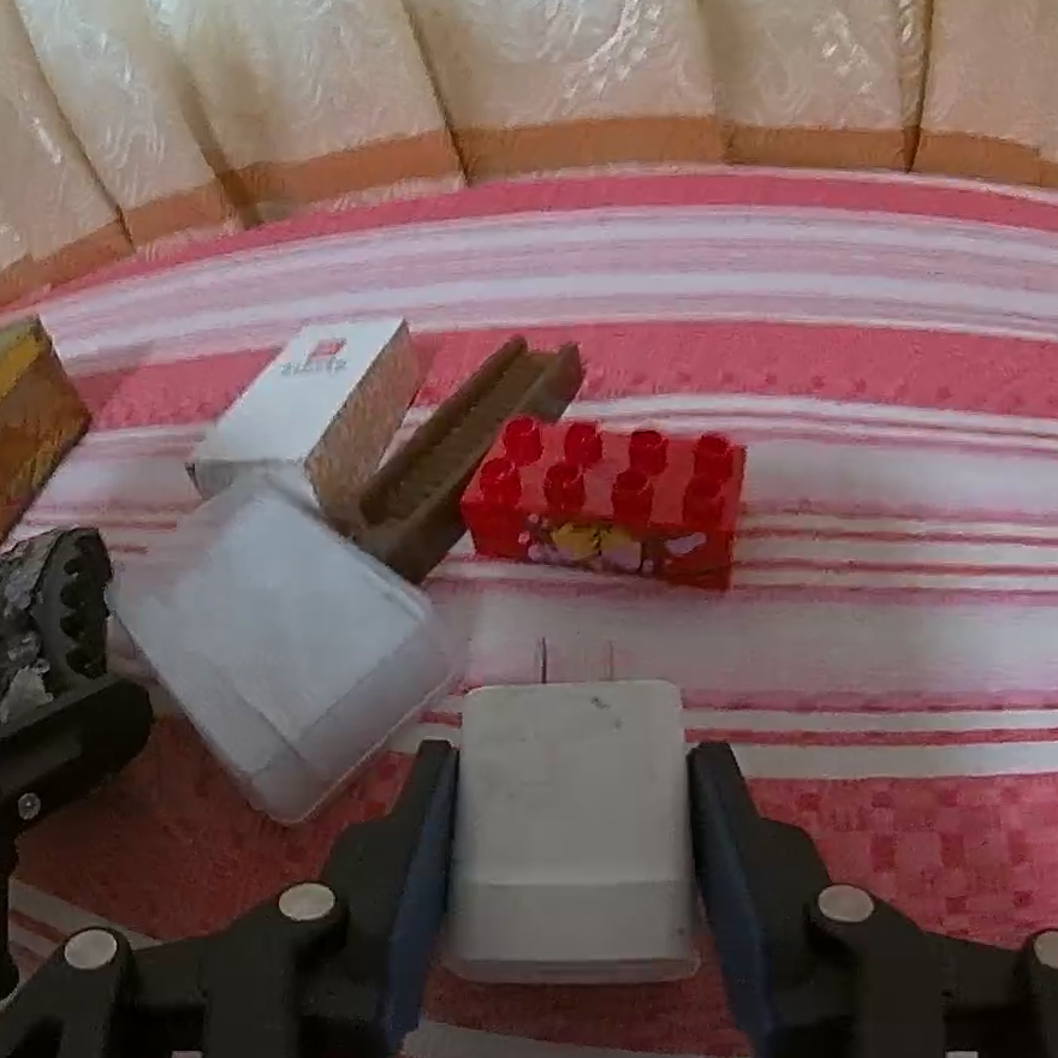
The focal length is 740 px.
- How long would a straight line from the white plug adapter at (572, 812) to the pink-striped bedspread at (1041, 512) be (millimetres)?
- ~152 millimetres
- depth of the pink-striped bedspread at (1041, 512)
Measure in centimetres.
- ~17.0 centimetres
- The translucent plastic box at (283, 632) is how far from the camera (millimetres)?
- ~145 millimetres
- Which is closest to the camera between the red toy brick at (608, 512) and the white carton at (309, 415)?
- the red toy brick
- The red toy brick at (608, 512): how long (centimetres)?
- ~6.1 centimetres
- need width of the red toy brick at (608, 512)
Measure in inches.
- ~1.4 inches
